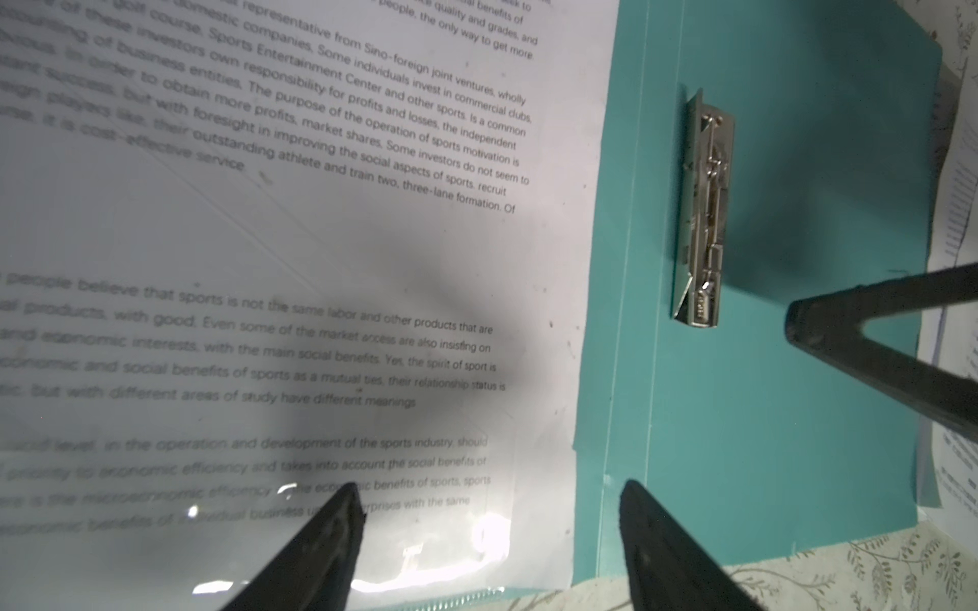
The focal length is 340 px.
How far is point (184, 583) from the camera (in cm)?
9.7
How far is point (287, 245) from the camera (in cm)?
10.5
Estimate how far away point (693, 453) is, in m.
0.16
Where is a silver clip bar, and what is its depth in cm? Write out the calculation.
Location: (703, 217)
Edges: (693, 326), (711, 106)
Apparent span = sqrt((711 - 693)**2 + (326 - 106)**2) = 221 px
Real span ~ 9.6 cm
Depth = focal length * real span / apparent span = 340 * 9.6 / 221 = 14.8 cm
